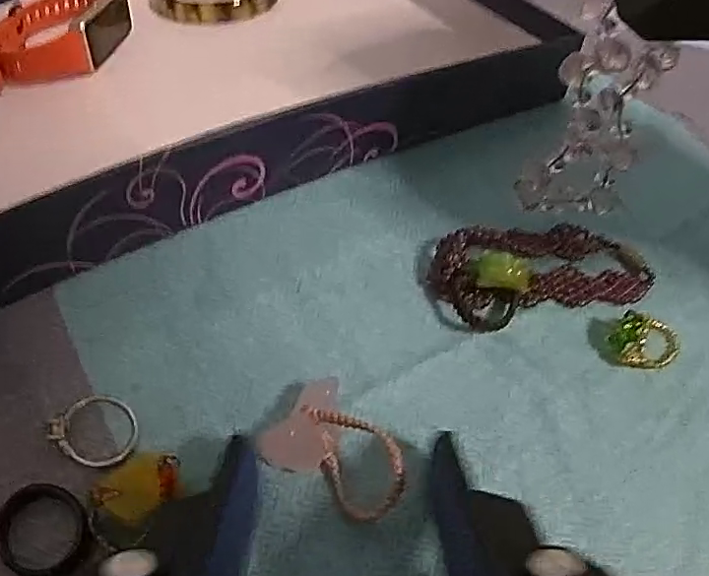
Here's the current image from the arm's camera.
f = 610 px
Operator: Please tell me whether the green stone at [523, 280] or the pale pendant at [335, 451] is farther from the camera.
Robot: the green stone
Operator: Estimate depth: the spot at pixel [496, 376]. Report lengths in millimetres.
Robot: 149 mm
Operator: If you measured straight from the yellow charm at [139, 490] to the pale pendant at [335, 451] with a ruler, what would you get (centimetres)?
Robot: 4.4 cm
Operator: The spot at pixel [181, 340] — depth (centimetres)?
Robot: 14.8 cm
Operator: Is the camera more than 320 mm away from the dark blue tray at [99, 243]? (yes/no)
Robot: no
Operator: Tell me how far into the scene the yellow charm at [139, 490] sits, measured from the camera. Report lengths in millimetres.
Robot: 111 mm
